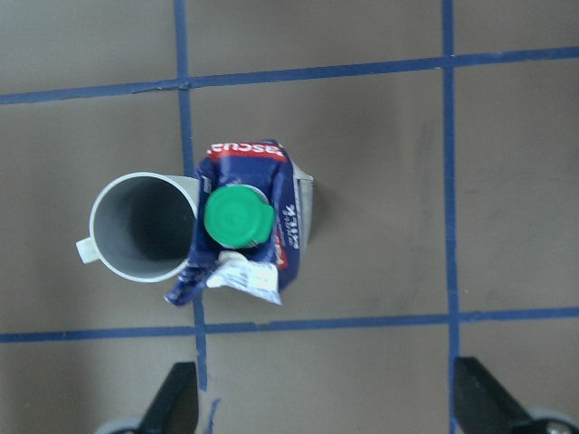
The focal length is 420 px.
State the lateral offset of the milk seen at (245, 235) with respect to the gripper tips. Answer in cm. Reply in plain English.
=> To be in line with the milk seen at (245, 235), the fingertips should slide 3 centimeters left.
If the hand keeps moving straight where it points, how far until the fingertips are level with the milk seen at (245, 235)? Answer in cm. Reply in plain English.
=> To be level with the milk seen at (245, 235), the gripper must still advance 5 centimeters.
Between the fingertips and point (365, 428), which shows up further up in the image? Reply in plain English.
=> The fingertips are further up in the image.
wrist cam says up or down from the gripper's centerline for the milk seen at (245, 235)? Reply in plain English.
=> In the gripper's camera frame, the direction toward the milk seen at (245, 235) is up.
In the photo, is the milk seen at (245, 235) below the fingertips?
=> No.
